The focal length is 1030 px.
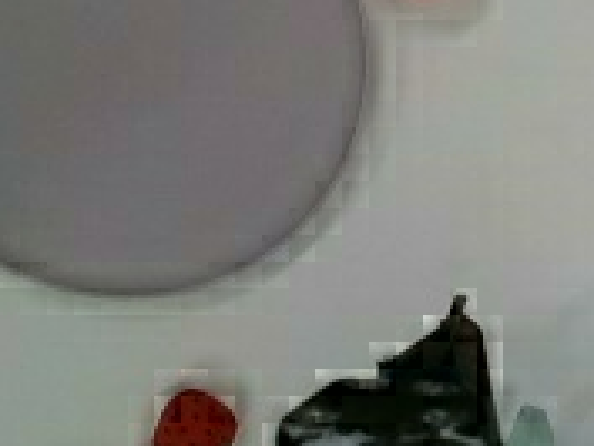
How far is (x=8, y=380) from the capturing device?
577mm

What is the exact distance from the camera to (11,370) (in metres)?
0.576

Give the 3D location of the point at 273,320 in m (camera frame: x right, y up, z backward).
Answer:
(-0.012, -0.052, -0.558)

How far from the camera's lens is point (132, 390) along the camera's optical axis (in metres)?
0.569

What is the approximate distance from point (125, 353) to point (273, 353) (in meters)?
0.078

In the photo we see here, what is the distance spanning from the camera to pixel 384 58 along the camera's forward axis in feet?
1.800

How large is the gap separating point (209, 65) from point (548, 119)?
18.2cm

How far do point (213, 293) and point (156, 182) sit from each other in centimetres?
6.6

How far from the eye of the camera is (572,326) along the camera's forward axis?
21.22 inches

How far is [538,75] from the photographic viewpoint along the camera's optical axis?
539 millimetres

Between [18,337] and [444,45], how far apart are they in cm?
27.4

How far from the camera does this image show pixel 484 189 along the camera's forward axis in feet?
1.784

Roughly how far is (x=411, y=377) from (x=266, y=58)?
1.407ft

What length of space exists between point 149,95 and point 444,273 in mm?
182

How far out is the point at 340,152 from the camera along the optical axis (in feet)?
1.774

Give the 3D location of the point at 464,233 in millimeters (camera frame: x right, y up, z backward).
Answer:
(89, -6, -545)

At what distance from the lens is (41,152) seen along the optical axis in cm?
56.0

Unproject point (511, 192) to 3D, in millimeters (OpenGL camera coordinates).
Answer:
(114, 16, -542)
